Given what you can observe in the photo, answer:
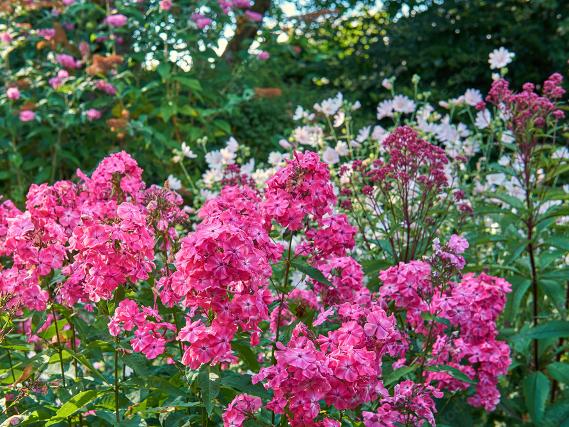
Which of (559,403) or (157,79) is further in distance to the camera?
(157,79)

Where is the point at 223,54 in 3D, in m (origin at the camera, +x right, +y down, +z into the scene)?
(-0.79, -2.07, 6.43)

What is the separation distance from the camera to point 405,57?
825 centimetres

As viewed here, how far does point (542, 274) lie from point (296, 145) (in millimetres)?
1704

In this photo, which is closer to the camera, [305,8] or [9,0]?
[9,0]

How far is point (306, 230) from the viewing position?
1550 mm

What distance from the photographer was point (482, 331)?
71.4 inches

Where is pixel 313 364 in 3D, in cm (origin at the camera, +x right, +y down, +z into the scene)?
(7, 35, 115)

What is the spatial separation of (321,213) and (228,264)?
35cm

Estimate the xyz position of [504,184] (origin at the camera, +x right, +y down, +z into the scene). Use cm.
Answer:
(144, -19, 328)

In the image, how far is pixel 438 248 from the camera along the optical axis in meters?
1.66

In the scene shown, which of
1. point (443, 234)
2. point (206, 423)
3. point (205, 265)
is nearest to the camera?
point (205, 265)

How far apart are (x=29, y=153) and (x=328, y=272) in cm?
399

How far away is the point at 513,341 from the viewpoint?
7.91 ft

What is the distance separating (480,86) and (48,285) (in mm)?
8091

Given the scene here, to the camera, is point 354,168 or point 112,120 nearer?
point 354,168

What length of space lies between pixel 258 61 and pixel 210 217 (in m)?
4.48

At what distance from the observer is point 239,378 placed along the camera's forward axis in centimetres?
144

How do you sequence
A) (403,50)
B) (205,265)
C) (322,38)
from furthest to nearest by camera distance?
(322,38) → (403,50) → (205,265)

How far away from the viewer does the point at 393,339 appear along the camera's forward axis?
137cm

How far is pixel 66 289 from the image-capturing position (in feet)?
4.75

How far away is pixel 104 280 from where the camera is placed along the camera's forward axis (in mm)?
1298

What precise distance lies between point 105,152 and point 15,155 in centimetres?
73
